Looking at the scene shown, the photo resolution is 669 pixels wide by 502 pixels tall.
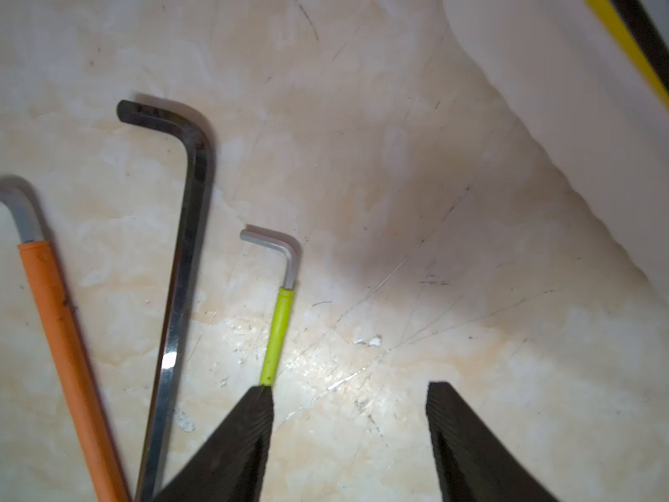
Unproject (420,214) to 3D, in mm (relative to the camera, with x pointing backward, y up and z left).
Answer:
(-144, 18, -45)

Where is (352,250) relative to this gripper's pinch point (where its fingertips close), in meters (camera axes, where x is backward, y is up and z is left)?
(-0.052, 0.050, -0.006)

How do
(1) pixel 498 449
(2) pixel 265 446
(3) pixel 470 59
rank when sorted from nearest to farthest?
(1) pixel 498 449 → (2) pixel 265 446 → (3) pixel 470 59

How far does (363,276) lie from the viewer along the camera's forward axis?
14.9 cm

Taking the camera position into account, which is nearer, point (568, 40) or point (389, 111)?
point (568, 40)

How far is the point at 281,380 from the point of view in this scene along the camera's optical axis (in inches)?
6.25

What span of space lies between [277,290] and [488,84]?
144 millimetres

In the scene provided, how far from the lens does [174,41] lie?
0.142 metres

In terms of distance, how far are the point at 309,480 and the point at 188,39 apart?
0.756ft

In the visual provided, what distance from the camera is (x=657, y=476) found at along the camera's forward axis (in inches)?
5.94

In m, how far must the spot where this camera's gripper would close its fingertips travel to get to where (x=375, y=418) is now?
0.075

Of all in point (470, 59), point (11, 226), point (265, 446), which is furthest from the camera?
point (11, 226)

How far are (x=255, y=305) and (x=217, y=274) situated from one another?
0.026 meters

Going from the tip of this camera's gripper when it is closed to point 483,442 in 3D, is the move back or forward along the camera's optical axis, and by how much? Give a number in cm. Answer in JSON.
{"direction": "back", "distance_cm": 2.6}

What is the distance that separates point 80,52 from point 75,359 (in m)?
0.149

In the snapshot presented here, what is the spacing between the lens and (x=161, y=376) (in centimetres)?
15.6

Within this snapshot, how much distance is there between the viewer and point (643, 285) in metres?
0.141

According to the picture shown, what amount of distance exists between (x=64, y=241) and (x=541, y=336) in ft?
0.858

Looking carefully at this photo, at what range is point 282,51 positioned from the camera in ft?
0.456

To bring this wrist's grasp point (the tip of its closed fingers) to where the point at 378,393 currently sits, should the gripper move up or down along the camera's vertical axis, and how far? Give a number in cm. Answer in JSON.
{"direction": "down", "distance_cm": 2.4}

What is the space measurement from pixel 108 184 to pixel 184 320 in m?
0.078

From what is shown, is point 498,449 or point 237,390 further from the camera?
point 237,390

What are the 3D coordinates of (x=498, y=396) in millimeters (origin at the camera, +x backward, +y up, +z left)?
(-152, -74, -90)

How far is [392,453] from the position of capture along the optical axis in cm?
15.9

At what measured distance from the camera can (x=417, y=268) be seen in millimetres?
147

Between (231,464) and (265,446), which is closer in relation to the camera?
(231,464)

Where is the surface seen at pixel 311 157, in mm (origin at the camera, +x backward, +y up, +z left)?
(-144, 45, 12)
